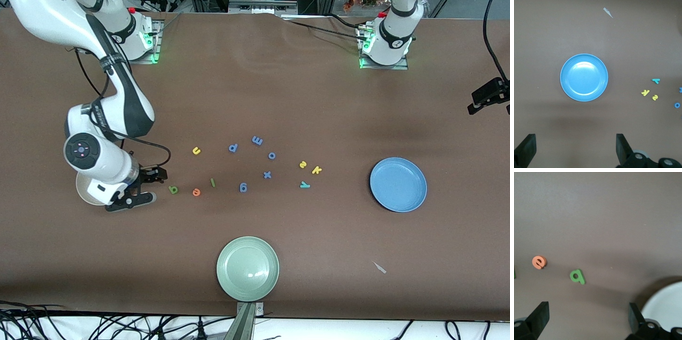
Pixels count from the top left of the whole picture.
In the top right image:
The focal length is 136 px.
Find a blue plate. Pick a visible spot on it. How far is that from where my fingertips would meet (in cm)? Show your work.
Where the fingertips would meet: pixel (576, 136), depth ≈ 16.4 cm
Blue plate: pixel (584, 78), depth ≈ 57.6 cm
Ahead = object depth - fingertip depth = 57.6 - 16.4 = 41.2 cm
Right of the fingertips ≈ 0.6 cm
Down from the fingertips ≈ -9.3 cm
Distance = √(ahead² + right² + down²) = √(41.2² + 0.6² + (-9.3)²) = 42.2 cm
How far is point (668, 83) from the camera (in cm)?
61.1
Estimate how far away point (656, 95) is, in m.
0.612
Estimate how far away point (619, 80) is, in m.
0.595
